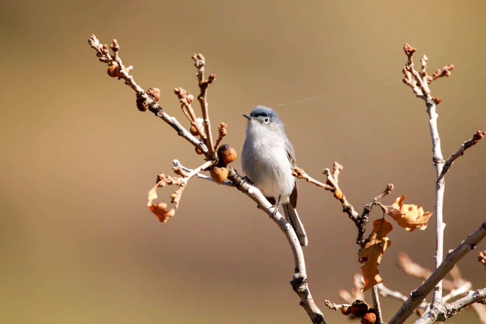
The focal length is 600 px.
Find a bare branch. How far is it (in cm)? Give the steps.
Location: (204, 99)
Edges: (199, 53), (211, 158)
Apparent span = √((211 − 199)² + (158 − 53)²) = 106 px
Real span ≈ 6.6 cm
Distance = focal length × real span / apparent span = 600 × 6.6 / 106 = 37.4 cm
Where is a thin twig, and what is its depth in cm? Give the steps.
Location: (435, 148)
Edges: (412, 47), (440, 301)
Apparent span = √((440 − 412)² + (301 − 47)²) = 256 px
Real span ≈ 19.9 cm
Distance = focal length × real span / apparent span = 600 × 19.9 / 256 = 46.6 cm
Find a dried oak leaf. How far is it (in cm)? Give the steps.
Location: (374, 252)
Edges: (364, 291), (383, 218)
Apparent span = √((383 − 364)² + (291 − 218)²) = 75 px
Real span ≈ 5.2 cm
Distance = focal length × real span / apparent span = 600 × 5.2 / 75 = 41.6 cm
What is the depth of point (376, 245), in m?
0.415
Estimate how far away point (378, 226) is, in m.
0.418
